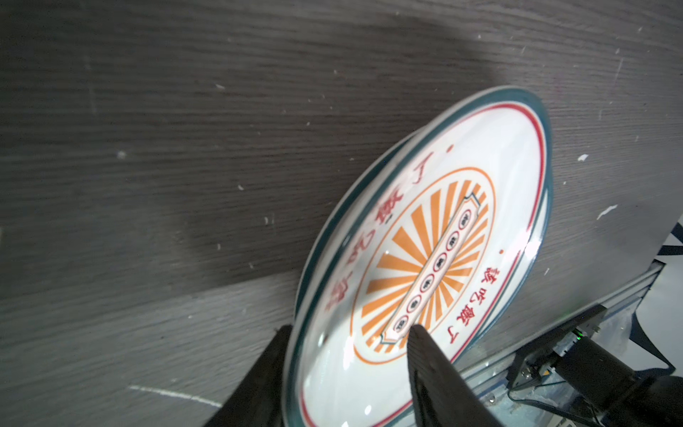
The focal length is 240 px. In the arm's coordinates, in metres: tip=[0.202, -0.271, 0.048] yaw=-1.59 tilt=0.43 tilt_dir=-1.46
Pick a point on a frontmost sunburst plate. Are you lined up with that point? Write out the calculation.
Frontmost sunburst plate: at (425, 249)
Where the gripper would land: (344, 334)
Gap right in the image: about 0.049 m
Gap up in the image: about 0.018 m
Image right, in the arm's axes = (cos(yaw), sin(yaw)) = (cos(-1.59), sin(-1.59)) = (-0.019, -1.000)
Image up, in the arm's axes = (-sin(yaw), cos(yaw)) = (1.000, -0.019)
Move = gap right * image right + gap up * image up = 0.049 * (-0.019, -1.000) + 0.018 * (1.000, -0.019) = (0.017, -0.049) m
Target = tip + move = (0.202, -0.271) + (0.017, -0.049) = (0.219, -0.320) m
Length of the move = sqrt(0.017^2 + (-0.049)^2) = 0.052 m
Lined up (within 0.02 m)? 0.052 >= 0.02, so no
